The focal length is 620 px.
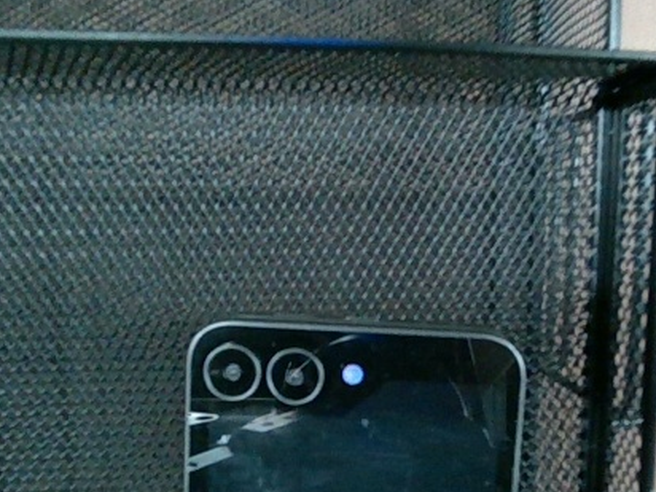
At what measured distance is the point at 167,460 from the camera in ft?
0.931

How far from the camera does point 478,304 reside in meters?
0.278

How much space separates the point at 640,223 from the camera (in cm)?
14.3

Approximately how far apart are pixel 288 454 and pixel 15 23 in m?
0.237

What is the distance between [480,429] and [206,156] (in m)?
0.194

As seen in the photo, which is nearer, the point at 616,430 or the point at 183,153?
the point at 616,430

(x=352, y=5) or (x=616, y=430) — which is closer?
(x=616, y=430)

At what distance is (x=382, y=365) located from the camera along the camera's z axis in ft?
0.426

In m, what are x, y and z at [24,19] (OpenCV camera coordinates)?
(-0.126, -0.094, 0.282)

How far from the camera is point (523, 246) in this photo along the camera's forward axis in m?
0.277

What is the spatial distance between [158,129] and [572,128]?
0.183 metres

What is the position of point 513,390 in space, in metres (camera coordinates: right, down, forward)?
(0.040, 0.031, 0.127)

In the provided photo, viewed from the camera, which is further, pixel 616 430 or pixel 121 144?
pixel 121 144

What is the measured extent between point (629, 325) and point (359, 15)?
18.9cm

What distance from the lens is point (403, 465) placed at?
5.10 inches

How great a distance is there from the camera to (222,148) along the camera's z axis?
0.283 meters

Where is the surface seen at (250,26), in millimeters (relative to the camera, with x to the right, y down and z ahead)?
(-32, -95, 280)

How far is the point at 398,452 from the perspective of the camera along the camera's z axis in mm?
130

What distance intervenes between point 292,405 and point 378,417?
0.019m

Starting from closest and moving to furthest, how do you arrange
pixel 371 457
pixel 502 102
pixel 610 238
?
pixel 371 457 → pixel 610 238 → pixel 502 102

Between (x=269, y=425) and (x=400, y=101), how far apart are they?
0.186 metres

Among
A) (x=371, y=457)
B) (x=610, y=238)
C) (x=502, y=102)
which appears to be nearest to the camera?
(x=371, y=457)

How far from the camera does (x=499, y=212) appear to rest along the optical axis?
10.93 inches
